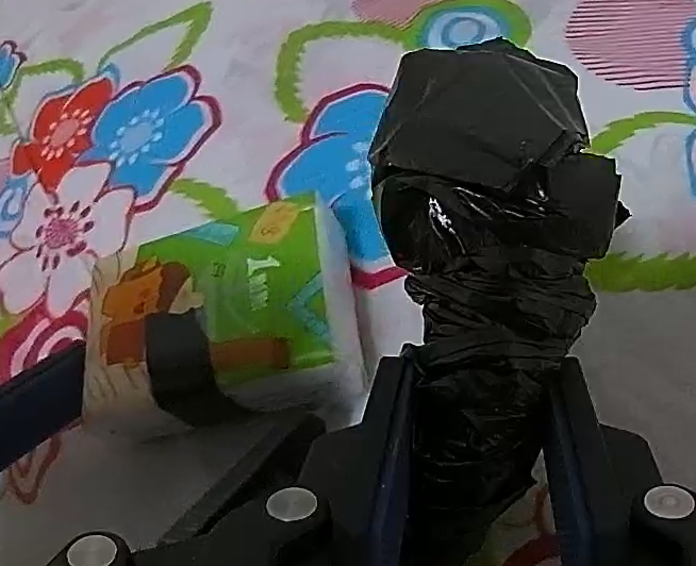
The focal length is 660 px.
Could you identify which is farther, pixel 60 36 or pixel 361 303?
pixel 60 36

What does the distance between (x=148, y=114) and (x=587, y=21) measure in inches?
7.00

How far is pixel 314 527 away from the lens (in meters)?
0.08

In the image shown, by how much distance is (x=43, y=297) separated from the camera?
0.720ft

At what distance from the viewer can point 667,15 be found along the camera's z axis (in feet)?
0.67

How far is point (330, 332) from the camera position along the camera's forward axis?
0.484ft

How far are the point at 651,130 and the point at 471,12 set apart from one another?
0.09 metres

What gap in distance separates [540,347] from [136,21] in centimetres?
28.9

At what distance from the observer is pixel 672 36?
19.8 cm

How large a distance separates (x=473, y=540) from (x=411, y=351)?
39 mm

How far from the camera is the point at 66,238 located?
0.758ft

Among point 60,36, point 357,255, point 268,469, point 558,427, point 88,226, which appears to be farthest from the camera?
point 60,36

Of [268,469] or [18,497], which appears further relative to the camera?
[18,497]

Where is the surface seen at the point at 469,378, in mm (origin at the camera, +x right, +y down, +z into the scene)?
(20, 16, 106)

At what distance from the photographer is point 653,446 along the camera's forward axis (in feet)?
0.44

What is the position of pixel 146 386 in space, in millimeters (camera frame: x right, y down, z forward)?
(-49, 25, 152)

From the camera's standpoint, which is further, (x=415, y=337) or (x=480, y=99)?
(x=415, y=337)

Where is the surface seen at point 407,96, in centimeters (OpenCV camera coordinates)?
(0.9, -3.1, 10.7)

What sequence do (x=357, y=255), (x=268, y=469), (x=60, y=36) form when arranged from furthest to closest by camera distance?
(x=60, y=36) > (x=357, y=255) > (x=268, y=469)

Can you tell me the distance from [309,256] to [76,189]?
13.7 cm

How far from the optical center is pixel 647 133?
7.04 inches

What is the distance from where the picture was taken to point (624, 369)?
5.71 inches

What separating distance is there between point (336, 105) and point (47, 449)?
0.15 metres
